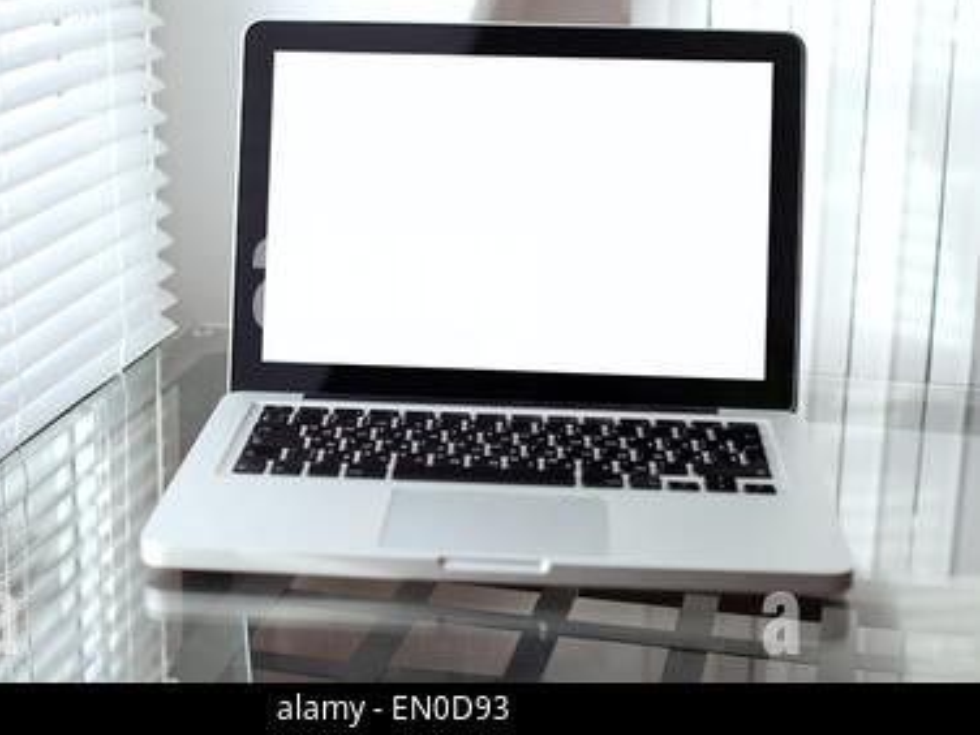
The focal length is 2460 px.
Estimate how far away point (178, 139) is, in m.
1.788
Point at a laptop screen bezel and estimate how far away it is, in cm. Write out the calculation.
Pixel: (527, 381)
Edge pixels: (241, 209), (798, 225)
Apparent span = sqrt((798 - 241)**2 + (225 - 209)**2) = 557 px
Actual span ~ 31.6 cm
Depth = focal length * actual span / apparent span = 2460 * 31.6 / 557 = 139.6 cm
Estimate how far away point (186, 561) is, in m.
1.217
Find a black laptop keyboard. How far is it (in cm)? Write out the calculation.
Pixel: (506, 449)
Edge pixels: (251, 439), (767, 460)
Apparent span = sqrt((767 - 251)**2 + (460 - 439)**2) = 516 px
Actual span ~ 27.8 cm
Depth = focal length * actual span / apparent span = 2460 * 27.8 / 516 = 132.5 cm
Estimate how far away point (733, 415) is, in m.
1.377
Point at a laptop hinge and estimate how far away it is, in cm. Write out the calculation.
Pixel: (517, 405)
Edge pixels: (308, 394), (715, 410)
Apparent span = sqrt((715 - 308)**2 + (410 - 394)**2) = 407 px
Actual span ~ 22.9 cm
Depth = focal length * actual span / apparent span = 2460 * 22.9 / 407 = 138.4 cm
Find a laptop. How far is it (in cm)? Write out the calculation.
Pixel: (512, 314)
Edge pixels: (230, 371), (798, 256)
Apparent span = sqrt((798 - 230)**2 + (371 - 256)**2) = 580 px
Actual span ~ 32.8 cm
Depth = focal length * actual span / apparent span = 2460 * 32.8 / 580 = 139.1 cm
